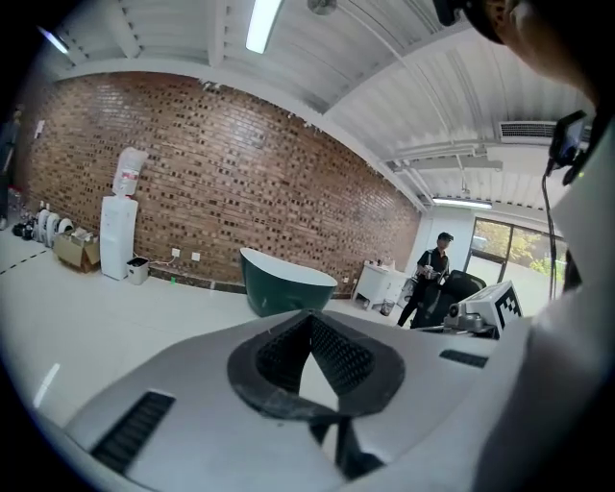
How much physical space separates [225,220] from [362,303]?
2.71 metres

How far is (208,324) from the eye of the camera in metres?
1.07

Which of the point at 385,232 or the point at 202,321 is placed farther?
the point at 385,232

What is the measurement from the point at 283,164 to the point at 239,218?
0.85m

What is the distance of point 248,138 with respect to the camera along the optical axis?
1.41m

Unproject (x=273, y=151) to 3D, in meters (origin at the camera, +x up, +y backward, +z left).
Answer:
(1.089, -1.571, 0.435)

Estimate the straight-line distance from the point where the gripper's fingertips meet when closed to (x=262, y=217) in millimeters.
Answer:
1738

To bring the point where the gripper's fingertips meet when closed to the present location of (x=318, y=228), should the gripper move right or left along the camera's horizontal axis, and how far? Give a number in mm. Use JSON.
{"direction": "right", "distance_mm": 127}

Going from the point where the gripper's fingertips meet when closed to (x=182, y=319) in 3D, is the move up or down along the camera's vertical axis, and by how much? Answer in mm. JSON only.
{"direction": "down", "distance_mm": 656}

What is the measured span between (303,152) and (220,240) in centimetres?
152.0

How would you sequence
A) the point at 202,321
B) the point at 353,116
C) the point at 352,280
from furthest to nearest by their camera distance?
the point at 352,280 → the point at 353,116 → the point at 202,321

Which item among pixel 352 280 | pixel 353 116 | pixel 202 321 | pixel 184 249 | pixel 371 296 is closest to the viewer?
pixel 202 321

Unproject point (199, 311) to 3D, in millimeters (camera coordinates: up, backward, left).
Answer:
(-708, -1159, 1095)

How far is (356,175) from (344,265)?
154.0cm

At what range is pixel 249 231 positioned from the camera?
1.68m

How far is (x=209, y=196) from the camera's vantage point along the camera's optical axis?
1387 millimetres

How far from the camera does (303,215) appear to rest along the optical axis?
1943 mm

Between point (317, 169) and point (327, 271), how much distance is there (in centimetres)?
156.9

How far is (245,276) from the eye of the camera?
52.66 inches

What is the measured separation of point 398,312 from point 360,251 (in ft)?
5.01

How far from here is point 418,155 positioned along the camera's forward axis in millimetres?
1631

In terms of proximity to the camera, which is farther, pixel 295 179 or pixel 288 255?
pixel 288 255

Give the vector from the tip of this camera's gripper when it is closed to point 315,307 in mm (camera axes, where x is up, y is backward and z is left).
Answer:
(-708, -1471, -66)

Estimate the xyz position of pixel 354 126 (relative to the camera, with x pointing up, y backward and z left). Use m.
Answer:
(1.755, -1.826, -0.685)

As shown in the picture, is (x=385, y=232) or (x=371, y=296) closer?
(x=371, y=296)

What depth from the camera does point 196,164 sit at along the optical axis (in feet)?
4.06

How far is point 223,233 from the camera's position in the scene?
5.087ft
